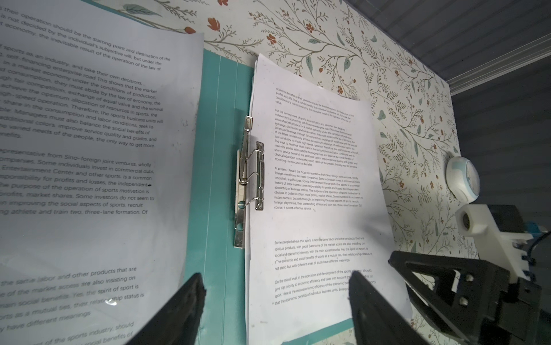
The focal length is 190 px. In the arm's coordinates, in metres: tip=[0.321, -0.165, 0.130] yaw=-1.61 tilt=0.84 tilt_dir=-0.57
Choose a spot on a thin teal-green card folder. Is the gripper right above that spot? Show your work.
Thin teal-green card folder: pixel (220, 149)
Where the gripper would land: (216, 253)
Error right in the picture ≈ -0.003 m
Error up in the picture ≈ 0.099 m
Picture right, in the arm's axes = (cos(yaw), sin(yaw)) = (cos(-1.61), sin(-1.61)) = (-0.039, -0.999)
Picture up, in the arm's axes = (-sin(yaw), cos(yaw)) = (0.999, -0.039)
Move = error right × picture right + error up × picture up = -0.003 × (-0.039, -0.999) + 0.099 × (0.999, -0.039) = (0.099, -0.001) m
Target = tip + move = (0.321, -0.165) + (0.099, -0.001) = (0.420, -0.166) m
Distance to move = √(0.099² + (-0.001)²) = 0.099 m
Lined up (within 0.02 m)? 0.099 ≥ 0.02, so no
